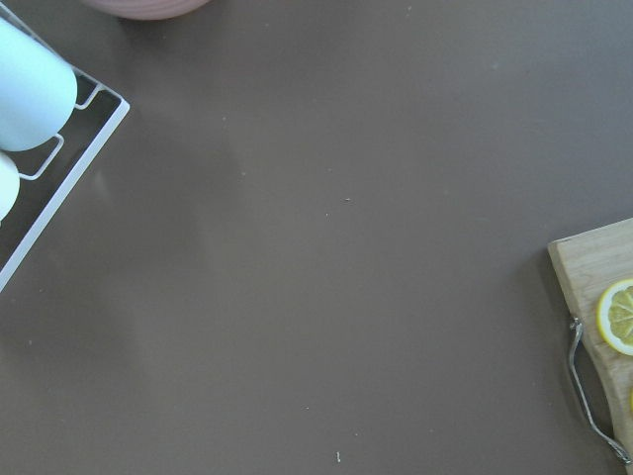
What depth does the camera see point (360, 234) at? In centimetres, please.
That's 38.5 centimetres.
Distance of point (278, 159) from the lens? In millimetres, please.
The camera is 393 millimetres from point (278, 159).
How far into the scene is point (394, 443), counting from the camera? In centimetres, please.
Around 36.3 centimetres.
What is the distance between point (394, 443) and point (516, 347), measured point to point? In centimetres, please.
About 12.5 centimetres apart.
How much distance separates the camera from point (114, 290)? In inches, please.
15.0 inches or so.
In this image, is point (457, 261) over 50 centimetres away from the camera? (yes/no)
No.
